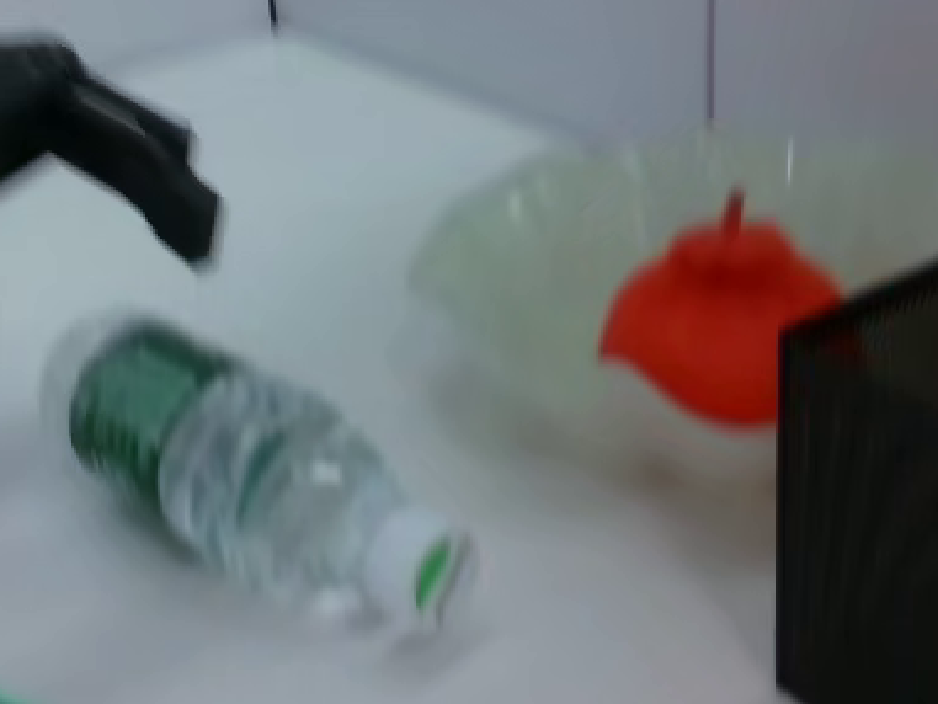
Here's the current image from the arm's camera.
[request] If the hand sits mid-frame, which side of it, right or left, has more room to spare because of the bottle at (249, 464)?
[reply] right
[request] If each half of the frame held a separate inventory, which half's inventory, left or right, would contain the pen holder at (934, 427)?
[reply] right
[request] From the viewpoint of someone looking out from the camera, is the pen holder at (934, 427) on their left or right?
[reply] right
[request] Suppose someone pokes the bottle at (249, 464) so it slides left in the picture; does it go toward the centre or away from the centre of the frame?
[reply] away from the centre
